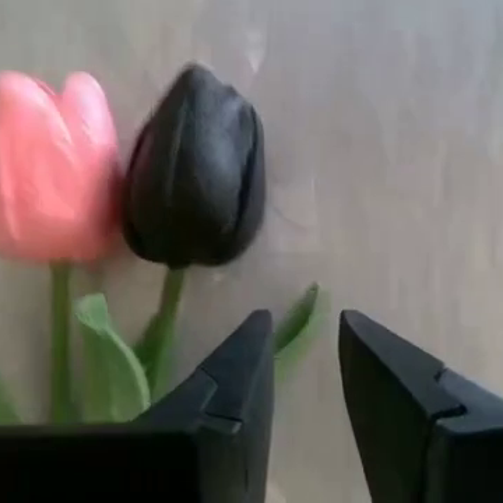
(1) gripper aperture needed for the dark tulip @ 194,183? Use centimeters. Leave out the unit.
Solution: 3.1
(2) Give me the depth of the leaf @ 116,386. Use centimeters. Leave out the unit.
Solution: 11.3
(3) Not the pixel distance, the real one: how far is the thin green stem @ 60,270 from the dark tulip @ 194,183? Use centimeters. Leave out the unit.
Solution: 4.7
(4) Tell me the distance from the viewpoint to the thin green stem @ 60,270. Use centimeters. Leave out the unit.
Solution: 11.6
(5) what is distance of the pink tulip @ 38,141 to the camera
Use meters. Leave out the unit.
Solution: 0.101
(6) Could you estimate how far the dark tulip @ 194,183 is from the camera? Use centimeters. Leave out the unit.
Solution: 9.5
